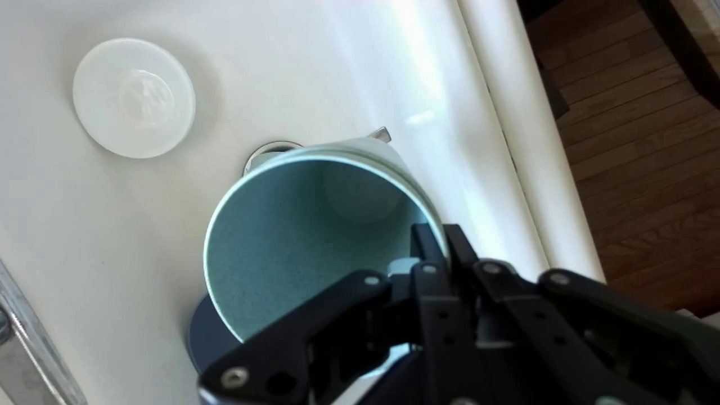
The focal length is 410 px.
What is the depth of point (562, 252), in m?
0.353
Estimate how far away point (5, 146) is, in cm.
43.1
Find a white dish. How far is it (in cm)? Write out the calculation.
Pixel: (133, 93)
Edge pixels: (73, 98), (194, 98)
Span in the image = 194 - 73 = 121 px
Actual span: about 14.0 cm
Distance = focal length * actual span / span in the image = 410 * 14.0 / 121 = 47.4 cm
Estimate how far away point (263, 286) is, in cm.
18.7
